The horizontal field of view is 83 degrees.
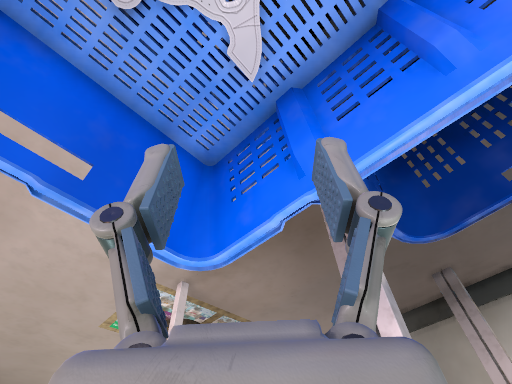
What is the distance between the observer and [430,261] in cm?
129.4

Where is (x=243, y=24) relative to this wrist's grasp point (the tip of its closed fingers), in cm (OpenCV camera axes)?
(-0.9, -17.2, 17.5)

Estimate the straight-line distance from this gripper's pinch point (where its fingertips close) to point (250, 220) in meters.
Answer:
0.181

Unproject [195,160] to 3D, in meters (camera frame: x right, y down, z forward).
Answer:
(-0.088, -0.046, 0.420)

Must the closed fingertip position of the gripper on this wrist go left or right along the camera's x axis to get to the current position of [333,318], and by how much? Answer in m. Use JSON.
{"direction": "right", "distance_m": 0.028}

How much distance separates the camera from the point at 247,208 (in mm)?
326

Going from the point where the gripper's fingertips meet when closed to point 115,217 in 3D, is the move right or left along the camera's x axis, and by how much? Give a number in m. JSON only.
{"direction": "left", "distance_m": 0.043}

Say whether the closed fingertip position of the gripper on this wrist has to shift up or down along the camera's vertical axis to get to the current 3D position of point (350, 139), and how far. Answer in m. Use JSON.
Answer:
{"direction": "up", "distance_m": 0.040}

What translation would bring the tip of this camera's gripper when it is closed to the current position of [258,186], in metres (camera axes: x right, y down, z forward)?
(0.007, 0.002, 0.195)

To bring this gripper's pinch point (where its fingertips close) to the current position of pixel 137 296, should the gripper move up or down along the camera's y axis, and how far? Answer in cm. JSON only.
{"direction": "down", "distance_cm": 3.6}

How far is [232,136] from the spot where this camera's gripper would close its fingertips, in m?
0.277

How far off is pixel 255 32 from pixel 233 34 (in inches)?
0.96

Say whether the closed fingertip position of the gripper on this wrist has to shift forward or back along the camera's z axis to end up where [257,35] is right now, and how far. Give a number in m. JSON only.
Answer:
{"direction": "forward", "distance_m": 0.180}

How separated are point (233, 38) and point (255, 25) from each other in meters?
0.027

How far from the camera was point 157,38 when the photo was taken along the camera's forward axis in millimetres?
321

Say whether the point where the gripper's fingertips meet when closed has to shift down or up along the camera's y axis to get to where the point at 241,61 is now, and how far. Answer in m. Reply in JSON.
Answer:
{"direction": "up", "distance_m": 0.142}

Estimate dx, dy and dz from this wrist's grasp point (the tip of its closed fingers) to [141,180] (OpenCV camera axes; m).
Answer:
(-0.041, 0.004, -0.022)

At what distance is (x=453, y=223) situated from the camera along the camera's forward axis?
558mm

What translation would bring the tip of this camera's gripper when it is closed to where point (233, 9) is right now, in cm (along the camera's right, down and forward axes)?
(-1.9, -18.3, 16.8)

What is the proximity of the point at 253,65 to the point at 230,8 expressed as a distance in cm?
6.1
